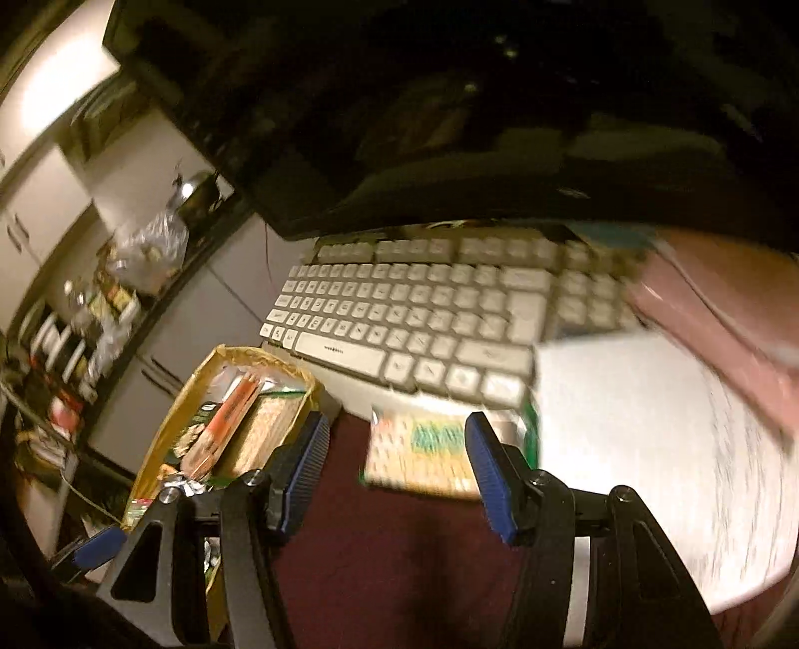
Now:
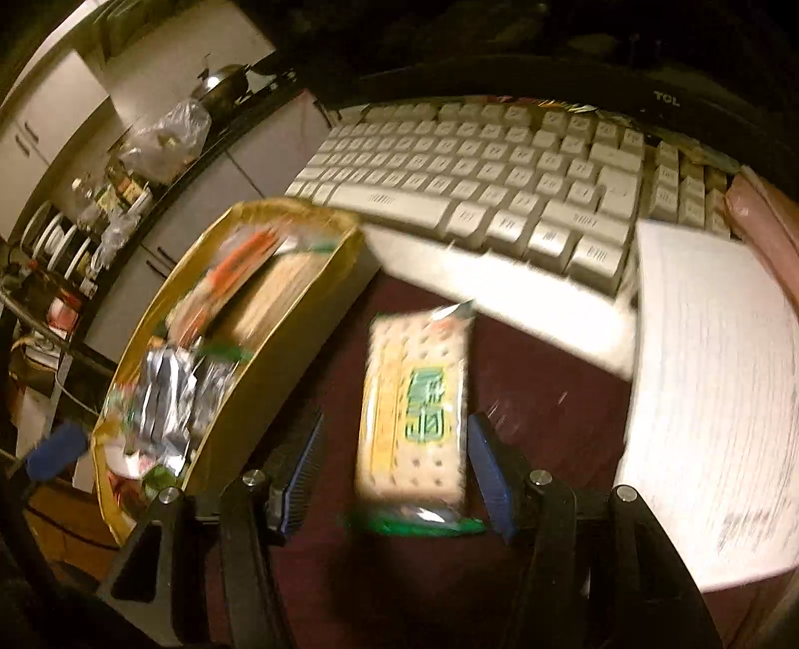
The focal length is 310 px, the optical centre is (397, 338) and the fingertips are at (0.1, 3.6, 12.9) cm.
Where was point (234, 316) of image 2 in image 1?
[233, 456]
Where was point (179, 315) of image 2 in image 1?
[187, 455]
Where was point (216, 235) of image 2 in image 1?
[207, 372]
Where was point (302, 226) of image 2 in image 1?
[276, 371]
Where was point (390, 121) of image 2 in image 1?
[337, 263]
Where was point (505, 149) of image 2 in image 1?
[428, 290]
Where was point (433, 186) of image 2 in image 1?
[373, 335]
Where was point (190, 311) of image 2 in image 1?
[196, 456]
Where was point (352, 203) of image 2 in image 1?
[312, 352]
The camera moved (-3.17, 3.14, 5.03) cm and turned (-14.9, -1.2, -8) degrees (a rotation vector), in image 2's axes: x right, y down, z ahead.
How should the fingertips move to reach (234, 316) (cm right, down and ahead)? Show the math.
In image 1: (233, 456)
Lens distortion: too large to triangulate
Depth ~ 16.7 cm
Right of the camera ~ -9.7 cm
Down from the camera ~ -1.3 cm
From the fingertips = (right, down, depth) - fingertips = (-9.7, -1.3, 16.7) - (0.1, 3.6, 12.9) = (-9.8, -4.9, 3.8) cm
Would the fingertips close on that exact spot? no
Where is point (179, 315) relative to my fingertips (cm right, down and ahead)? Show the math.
In image 1: (187, 455)
Lens distortion: too large to triangulate
Depth ~ 15.8 cm
Right of the camera ~ -13.7 cm
Down from the camera ~ -1.4 cm
From the fingertips = (right, down, depth) - fingertips = (-13.7, -1.4, 15.8) - (0.1, 3.6, 12.9) = (-13.8, -5.0, 2.9) cm
Would the fingertips close on that exact spot? no
